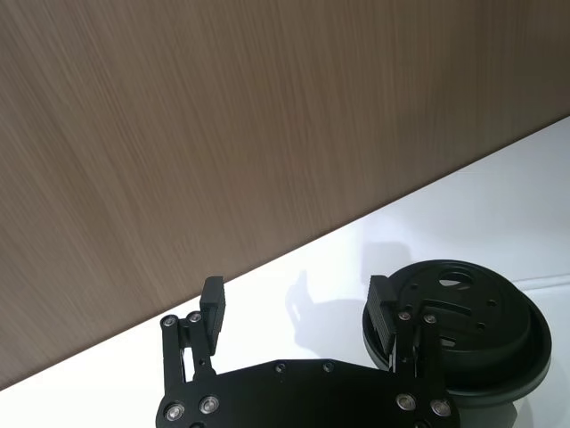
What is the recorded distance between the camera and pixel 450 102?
477 mm

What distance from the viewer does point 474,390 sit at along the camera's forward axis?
154 mm

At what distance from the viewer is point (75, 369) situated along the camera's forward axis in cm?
35.3

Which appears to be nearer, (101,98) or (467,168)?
(101,98)

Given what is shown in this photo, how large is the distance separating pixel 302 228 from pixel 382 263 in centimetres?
11.1

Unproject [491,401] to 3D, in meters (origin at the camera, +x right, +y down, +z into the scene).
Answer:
(0.090, 0.081, 0.151)

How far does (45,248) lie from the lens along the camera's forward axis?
325mm

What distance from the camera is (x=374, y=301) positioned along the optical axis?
16.9 cm

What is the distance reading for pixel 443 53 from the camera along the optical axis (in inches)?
17.41

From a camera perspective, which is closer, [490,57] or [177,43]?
[177,43]

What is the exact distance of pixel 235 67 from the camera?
34.1 cm

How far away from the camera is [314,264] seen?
412mm

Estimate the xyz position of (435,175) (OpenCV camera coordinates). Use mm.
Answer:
(224, -60, 518)

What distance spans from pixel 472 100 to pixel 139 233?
474 millimetres

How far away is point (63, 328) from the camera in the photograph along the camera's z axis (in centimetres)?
35.8

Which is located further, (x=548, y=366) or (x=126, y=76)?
(x=126, y=76)

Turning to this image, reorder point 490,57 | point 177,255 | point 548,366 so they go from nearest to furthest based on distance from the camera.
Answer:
point 548,366 < point 177,255 < point 490,57

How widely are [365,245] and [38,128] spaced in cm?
34.8

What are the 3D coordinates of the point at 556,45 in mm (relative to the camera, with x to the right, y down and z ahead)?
(411, -258, 526)

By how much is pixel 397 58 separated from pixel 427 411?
406mm

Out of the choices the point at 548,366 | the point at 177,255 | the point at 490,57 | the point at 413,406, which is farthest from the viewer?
the point at 490,57

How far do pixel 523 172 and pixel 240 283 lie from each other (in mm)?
414

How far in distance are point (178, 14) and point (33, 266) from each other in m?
0.27
